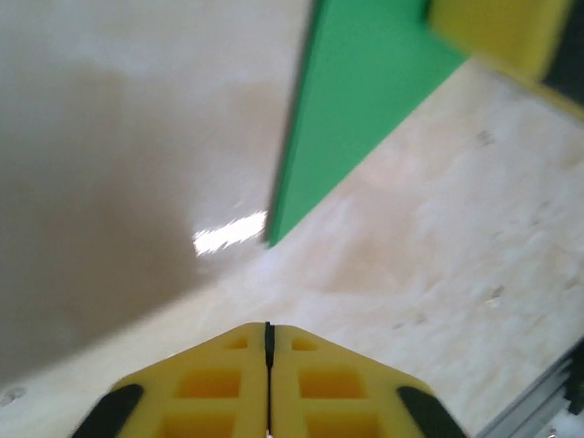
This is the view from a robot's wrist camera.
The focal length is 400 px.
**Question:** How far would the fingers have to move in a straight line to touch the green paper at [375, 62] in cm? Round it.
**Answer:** Something like 9 centimeters.

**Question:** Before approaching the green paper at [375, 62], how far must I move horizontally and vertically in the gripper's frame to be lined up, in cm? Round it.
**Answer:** Shift 3 centimeters right and 6 centimeters up.

